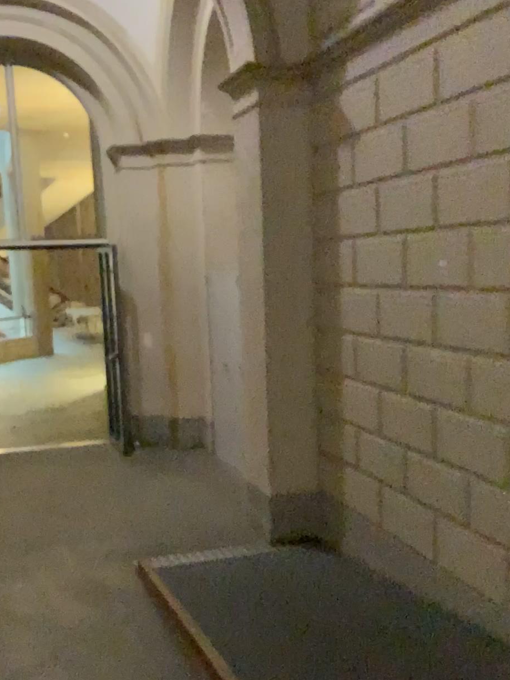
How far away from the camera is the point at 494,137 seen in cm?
377

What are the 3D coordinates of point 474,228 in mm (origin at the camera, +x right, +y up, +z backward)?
(954, 482, -3967)

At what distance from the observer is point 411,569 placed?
4737mm

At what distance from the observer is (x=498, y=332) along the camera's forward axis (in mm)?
3818

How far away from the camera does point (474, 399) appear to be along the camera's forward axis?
4042 mm

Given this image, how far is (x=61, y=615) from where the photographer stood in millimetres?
4788

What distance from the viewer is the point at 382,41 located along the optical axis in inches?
186

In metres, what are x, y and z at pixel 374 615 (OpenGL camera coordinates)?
(0.59, -1.36, -4.32)

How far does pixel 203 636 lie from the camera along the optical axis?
394cm

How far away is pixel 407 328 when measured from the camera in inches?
185

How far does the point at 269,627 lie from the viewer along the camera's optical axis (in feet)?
13.7
